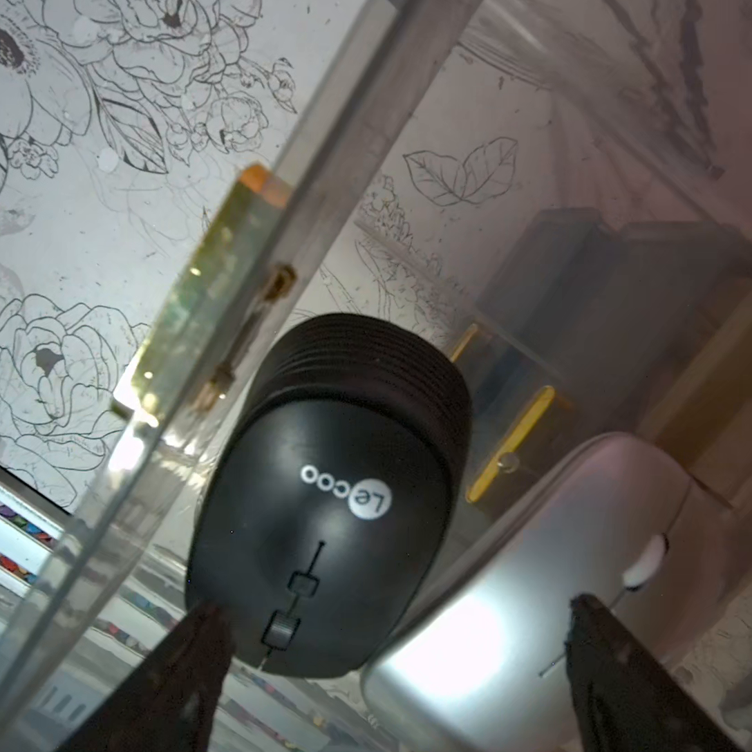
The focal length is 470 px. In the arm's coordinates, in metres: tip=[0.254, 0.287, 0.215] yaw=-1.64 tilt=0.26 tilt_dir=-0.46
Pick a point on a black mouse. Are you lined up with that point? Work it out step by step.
Black mouse: at (326, 509)
Spot straight below the gripper: (392, 573)
Error right in the picture ~ -0.015 m
Error up in the picture ~ 0.017 m
Picture right, in the arm's axes = (cos(yaw), sin(yaw)) = (cos(-1.64), sin(-1.64)) = (-0.069, -0.998)
Picture up, in the arm's axes = (-sin(yaw), cos(yaw)) = (0.998, -0.069)
Move = error right * picture right + error up * picture up = -0.015 * (-0.069, -0.998) + 0.017 * (0.998, -0.069) = (0.018, 0.014) m
Goal = tip + move = (0.254, 0.287) + (0.018, 0.014) = (0.272, 0.301) m
Length of the move = sqrt(0.018**2 + 0.014**2) = 0.023 m
Lined up (within 0.02 m)? 0.023 >= 0.02, so no
